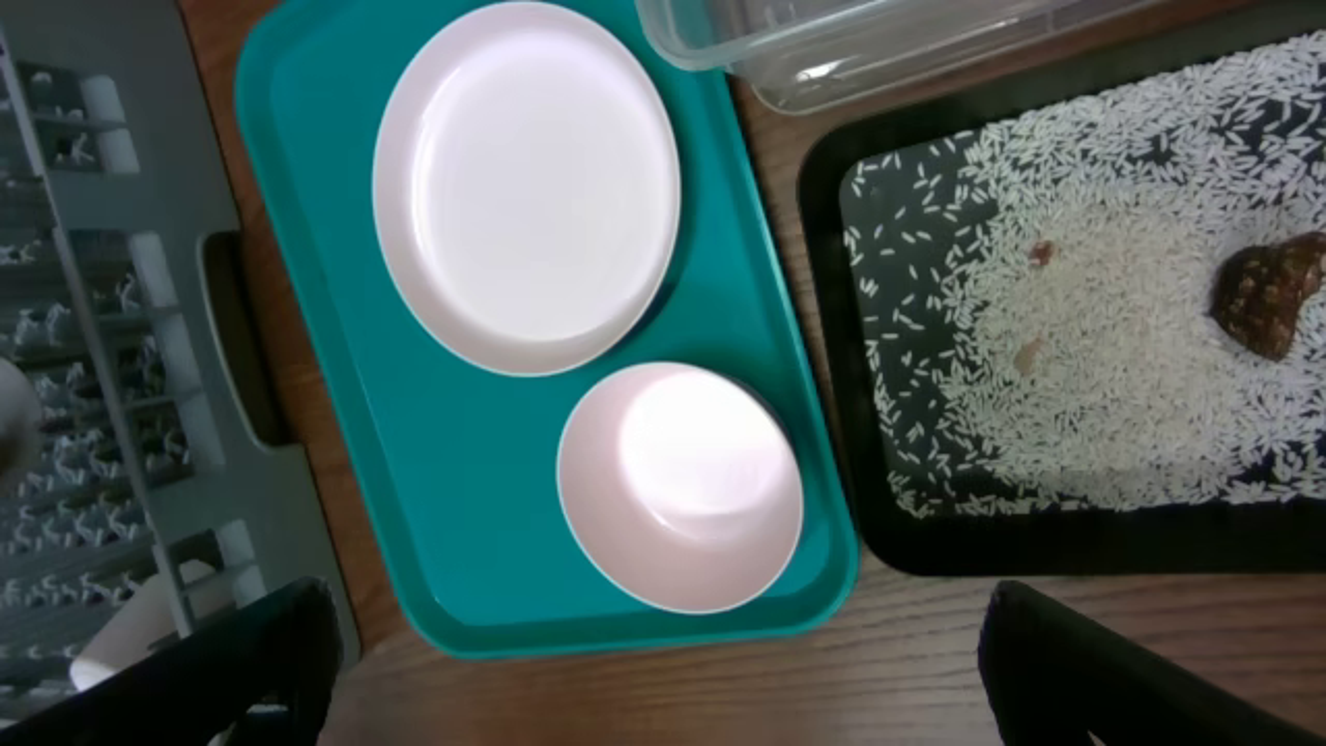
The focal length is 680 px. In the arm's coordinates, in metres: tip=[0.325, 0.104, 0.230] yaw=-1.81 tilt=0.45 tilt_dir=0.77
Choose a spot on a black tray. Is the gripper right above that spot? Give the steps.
Black tray: at (1223, 537)
Where the gripper would land: (854, 356)
Gap right in the picture ≈ 0.144 m
Gap up in the picture ≈ -0.060 m
Picture right, in the arm's axes = (cos(yaw), sin(yaw)) = (cos(-1.81), sin(-1.81)) = (-0.237, -0.972)
Picture up, in the arm's axes = (-sin(yaw), cos(yaw)) = (0.972, -0.237)
Move = gap right × picture right + gap up × picture up = 0.144 × (-0.237, -0.972) + (-0.060) × (0.972, -0.237) = (-0.092, -0.126) m
Goal = tip + move = (0.325, 0.104) + (-0.092, -0.126) = (0.233, -0.022) m
Length of the move = √((-0.092)² + (-0.126)²) = 0.156 m
Lined up (within 0.02 m)? 0.156 ≥ 0.02, so no
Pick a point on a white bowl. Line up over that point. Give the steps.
White bowl: at (678, 477)
Where the gripper would land: (854, 356)
Gap right in the picture ≈ -0.087 m
Gap up in the picture ≈ -0.072 m
Picture right, in the arm's axes = (cos(yaw), sin(yaw)) = (cos(-1.81), sin(-1.81)) = (-0.237, -0.972)
Picture up, in the arm's axes = (-sin(yaw), cos(yaw)) = (0.972, -0.237)
Move = gap right × picture right + gap up × picture up = -0.087 × (-0.237, -0.972) + (-0.072) × (0.972, -0.237) = (-0.049, 0.102) m
Goal = tip + move = (0.325, 0.104) + (-0.049, 0.102) = (0.276, 0.206) m
Length of the move = √((-0.049)² + 0.102²) = 0.113 m
Lined up already (within 0.02 m)? 0.113 ≥ 0.02, so no
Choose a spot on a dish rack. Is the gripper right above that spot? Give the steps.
Dish rack: at (158, 488)
Where the gripper would land: (854, 356)
Gap right in the picture ≈ -0.380 m
Gap up in the picture ≈ -0.092 m
Picture right, in the arm's axes = (cos(yaw), sin(yaw)) = (cos(-1.81), sin(-1.81)) = (-0.237, -0.972)
Picture up, in the arm's axes = (-sin(yaw), cos(yaw)) = (0.972, -0.237)
Move = gap right × picture right + gap up × picture up = -0.380 × (-0.237, -0.972) + (-0.092) × (0.972, -0.237) = (0.001, 0.391) m
Goal = tip + move = (0.325, 0.104) + (0.001, 0.391) = (0.326, 0.495) m
Length of the move = √(0.001² + 0.391²) = 0.391 m
Lined up (within 0.02 m)? 0.391 ≥ 0.02, so no
